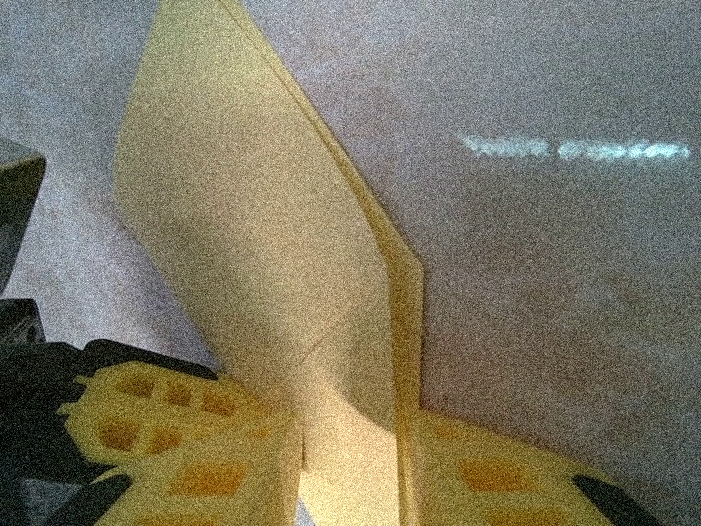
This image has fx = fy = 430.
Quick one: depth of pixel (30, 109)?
21.8 cm
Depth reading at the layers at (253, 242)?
11.6 cm
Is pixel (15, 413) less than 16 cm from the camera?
yes
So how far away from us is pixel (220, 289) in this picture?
13.5 cm
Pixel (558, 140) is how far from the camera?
6.0 cm
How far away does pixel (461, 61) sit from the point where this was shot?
6.6 cm
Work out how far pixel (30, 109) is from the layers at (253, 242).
18.7 cm
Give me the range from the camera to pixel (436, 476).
6.4 cm
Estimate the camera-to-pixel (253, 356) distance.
13.3 cm
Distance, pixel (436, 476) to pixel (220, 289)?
9.2 cm
